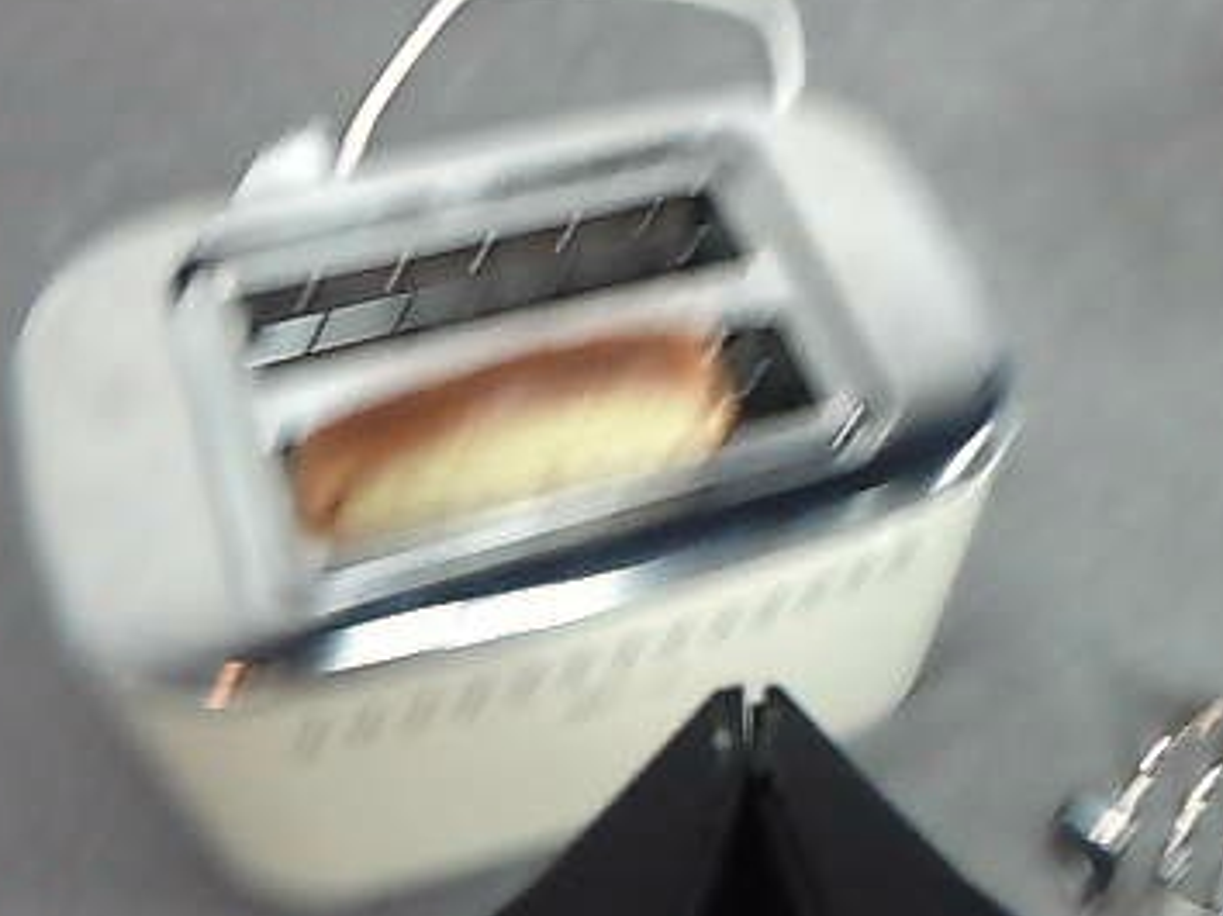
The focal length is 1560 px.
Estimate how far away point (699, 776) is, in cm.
11.0
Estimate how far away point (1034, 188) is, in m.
0.70
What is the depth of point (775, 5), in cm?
75.5
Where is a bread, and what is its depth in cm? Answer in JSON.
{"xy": [627, 402], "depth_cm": 38.2}
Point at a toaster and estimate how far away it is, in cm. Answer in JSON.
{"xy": [419, 703], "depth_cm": 37.5}
